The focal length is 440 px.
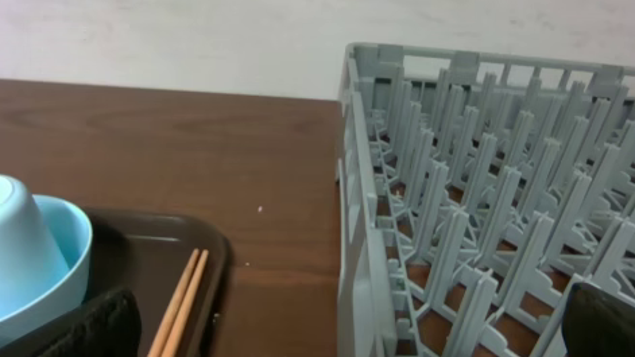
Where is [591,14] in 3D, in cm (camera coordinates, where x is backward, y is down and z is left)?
(-54.2, -21.5, -35.8)

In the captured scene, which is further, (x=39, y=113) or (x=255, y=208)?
(x=39, y=113)

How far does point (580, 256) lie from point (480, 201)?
0.096 m

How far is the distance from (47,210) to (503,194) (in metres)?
0.321

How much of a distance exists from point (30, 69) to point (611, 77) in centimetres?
73.5

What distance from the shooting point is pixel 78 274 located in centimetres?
26.7

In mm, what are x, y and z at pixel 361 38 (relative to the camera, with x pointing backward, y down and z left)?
(-565, -184, -59)

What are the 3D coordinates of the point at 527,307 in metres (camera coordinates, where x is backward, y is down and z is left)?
(-0.316, 0.095, -0.155)

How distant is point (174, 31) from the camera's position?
56.4 centimetres

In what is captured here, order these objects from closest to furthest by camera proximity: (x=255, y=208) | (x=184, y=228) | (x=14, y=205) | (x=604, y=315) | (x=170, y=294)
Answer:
(x=604, y=315) < (x=14, y=205) < (x=170, y=294) < (x=184, y=228) < (x=255, y=208)

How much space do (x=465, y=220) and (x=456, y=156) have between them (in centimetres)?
20.0

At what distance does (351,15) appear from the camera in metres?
0.550

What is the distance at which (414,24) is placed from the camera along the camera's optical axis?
55.5 centimetres

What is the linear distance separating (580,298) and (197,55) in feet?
1.863

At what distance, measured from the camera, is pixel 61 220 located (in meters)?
0.304

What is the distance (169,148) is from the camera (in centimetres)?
47.5

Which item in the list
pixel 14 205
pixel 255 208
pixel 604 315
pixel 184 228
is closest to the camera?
pixel 604 315

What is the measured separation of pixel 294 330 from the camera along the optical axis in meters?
0.295

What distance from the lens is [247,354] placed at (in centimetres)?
27.8

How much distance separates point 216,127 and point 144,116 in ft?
0.295

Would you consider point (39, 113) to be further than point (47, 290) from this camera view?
Yes

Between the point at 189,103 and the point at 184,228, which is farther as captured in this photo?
the point at 189,103

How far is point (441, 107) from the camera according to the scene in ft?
1.617
